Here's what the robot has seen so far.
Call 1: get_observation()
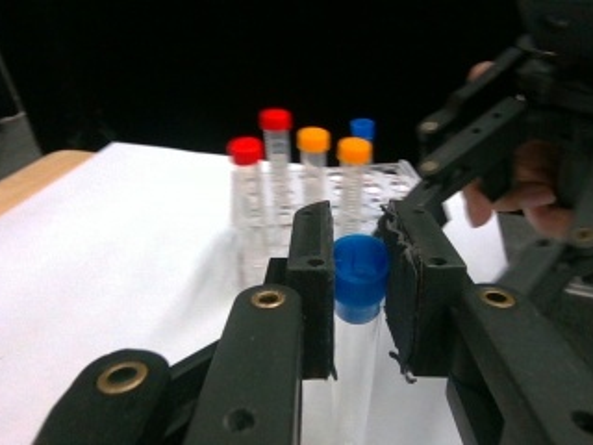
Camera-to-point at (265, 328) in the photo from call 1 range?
6.4 centimeters.
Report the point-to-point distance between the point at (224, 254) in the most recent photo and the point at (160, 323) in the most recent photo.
8.8 centimeters.
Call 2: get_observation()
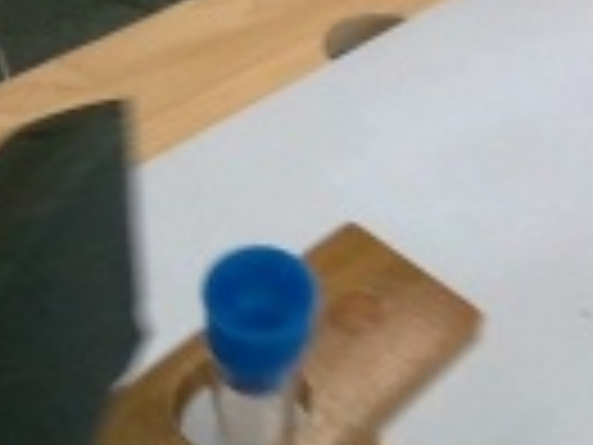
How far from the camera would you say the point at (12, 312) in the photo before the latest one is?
32.1 centimeters.
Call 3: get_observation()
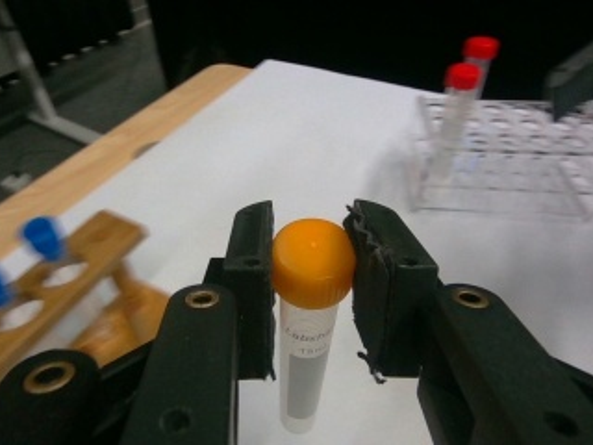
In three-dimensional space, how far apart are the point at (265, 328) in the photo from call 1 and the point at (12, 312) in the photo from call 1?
33.8 centimeters.
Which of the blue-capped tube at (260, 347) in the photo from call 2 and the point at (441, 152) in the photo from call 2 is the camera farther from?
The point at (441, 152) in the photo from call 2.
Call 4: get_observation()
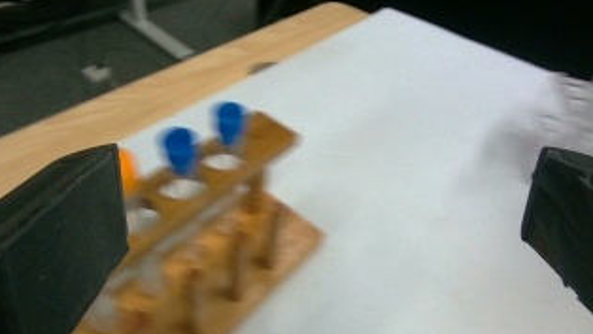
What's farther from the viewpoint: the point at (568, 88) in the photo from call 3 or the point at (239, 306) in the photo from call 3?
The point at (568, 88) in the photo from call 3.
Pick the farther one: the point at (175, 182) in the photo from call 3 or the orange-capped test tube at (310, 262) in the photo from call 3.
The point at (175, 182) in the photo from call 3.
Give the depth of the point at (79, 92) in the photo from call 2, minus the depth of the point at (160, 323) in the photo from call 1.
9.8 centimeters.
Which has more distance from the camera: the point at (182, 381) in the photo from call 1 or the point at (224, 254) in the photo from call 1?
The point at (224, 254) in the photo from call 1.
